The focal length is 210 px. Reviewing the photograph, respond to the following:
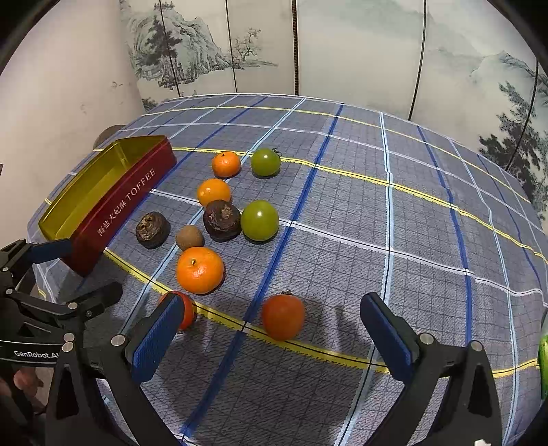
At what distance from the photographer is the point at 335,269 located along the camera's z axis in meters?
0.178

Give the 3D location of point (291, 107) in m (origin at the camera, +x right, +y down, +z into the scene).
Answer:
(0.046, -0.293, 0.432)

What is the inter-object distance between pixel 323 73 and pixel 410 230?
2.588 ft

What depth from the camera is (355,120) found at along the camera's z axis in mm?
384

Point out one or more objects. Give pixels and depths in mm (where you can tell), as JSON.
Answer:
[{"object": "cloth", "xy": [376, 212], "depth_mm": 217}, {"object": "tin", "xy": [102, 192]}]

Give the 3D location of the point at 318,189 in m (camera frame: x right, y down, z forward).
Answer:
(0.055, -0.051, 0.243)

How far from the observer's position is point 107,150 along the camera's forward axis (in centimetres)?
29.6

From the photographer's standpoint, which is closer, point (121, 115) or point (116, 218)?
point (116, 218)

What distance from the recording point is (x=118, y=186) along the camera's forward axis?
208mm

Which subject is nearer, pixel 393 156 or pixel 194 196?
pixel 194 196

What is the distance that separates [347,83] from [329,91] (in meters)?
0.085

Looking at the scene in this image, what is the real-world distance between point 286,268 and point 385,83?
841 millimetres

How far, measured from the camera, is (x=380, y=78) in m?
0.570

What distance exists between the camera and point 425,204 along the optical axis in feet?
0.726

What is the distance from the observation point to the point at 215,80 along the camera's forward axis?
1.026 metres

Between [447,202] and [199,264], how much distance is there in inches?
12.58

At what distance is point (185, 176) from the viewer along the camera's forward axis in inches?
10.98

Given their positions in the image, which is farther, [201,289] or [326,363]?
[201,289]
